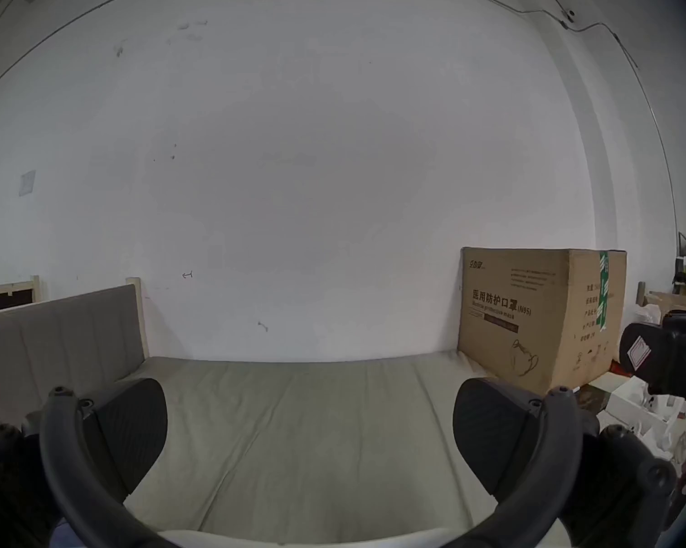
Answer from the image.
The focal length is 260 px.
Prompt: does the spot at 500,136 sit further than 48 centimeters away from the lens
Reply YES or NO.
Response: YES

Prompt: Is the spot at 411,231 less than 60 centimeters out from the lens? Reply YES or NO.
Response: NO

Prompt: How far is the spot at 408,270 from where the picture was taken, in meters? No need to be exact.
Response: Approximately 1.13 meters.

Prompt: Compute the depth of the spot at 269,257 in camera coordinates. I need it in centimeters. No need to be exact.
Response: Depth: 103 centimeters.

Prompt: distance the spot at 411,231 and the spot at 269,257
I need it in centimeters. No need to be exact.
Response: They're about 63 centimeters apart.

